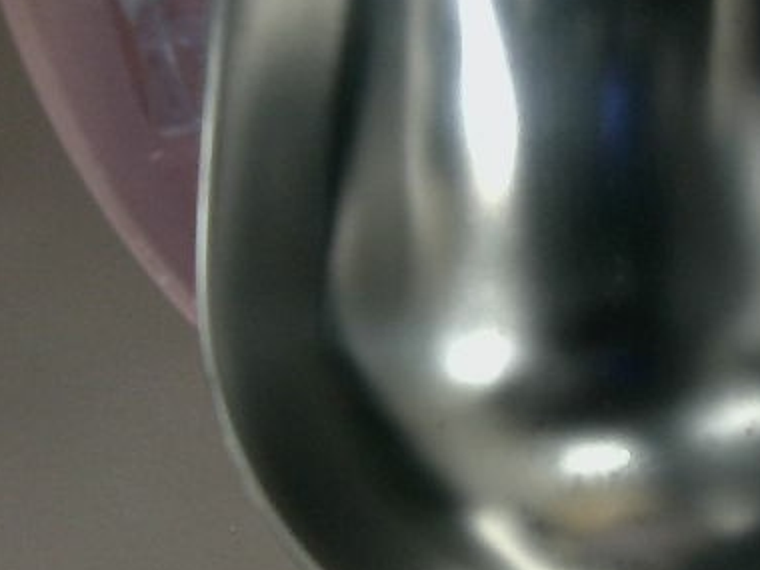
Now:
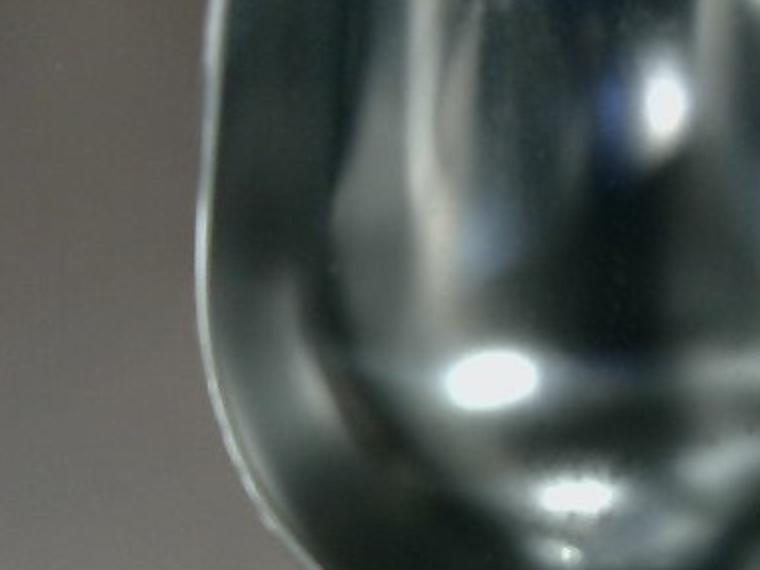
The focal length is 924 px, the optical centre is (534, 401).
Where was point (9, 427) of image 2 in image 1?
out of view
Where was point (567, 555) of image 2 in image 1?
moved
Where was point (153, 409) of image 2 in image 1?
out of view
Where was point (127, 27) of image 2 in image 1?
out of view
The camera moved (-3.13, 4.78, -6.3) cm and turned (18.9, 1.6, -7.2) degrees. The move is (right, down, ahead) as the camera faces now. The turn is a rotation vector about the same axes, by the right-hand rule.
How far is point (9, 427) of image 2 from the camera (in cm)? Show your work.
Match in image 1: out of view, so can't triangulate
Depth ~ 30.3 cm
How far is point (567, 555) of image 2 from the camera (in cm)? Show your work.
Match in image 1: it moved, so can't triangulate
Depth ~ 13.2 cm
